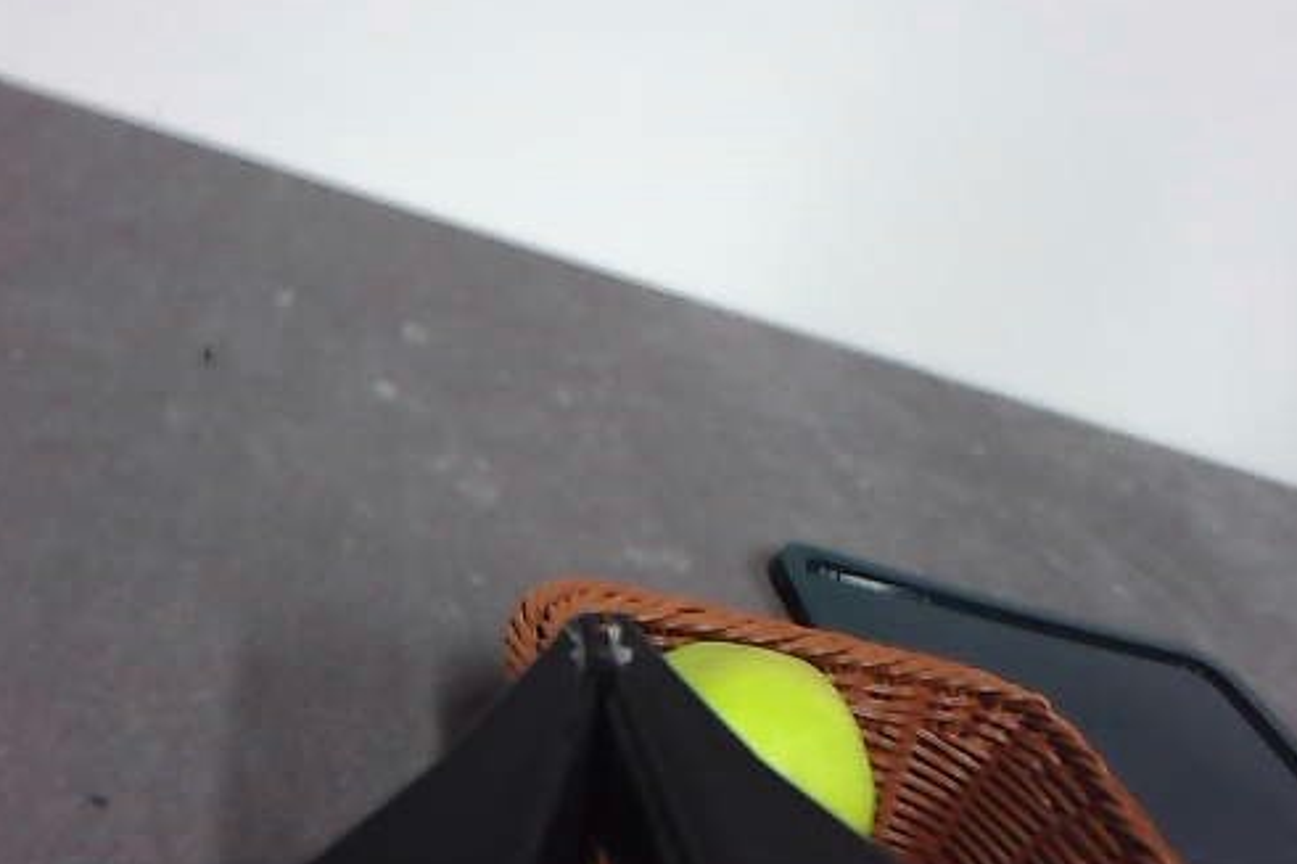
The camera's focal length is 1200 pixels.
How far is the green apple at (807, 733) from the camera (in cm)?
29.7
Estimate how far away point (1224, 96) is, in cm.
85.3
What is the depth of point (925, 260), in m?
0.876
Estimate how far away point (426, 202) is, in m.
0.787
